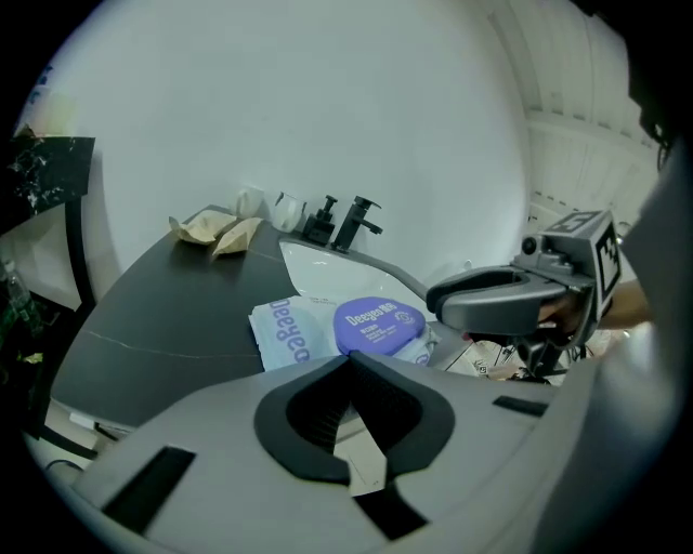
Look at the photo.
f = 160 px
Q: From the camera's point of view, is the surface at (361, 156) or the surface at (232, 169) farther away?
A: surface at (361, 156)
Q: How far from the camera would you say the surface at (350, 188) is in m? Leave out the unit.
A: 0.484
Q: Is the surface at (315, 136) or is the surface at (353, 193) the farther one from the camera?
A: surface at (353, 193)
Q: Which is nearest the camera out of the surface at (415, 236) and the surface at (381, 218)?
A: surface at (381, 218)
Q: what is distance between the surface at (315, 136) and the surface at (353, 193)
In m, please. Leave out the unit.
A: 0.205
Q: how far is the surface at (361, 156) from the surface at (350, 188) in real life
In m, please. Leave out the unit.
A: 0.109
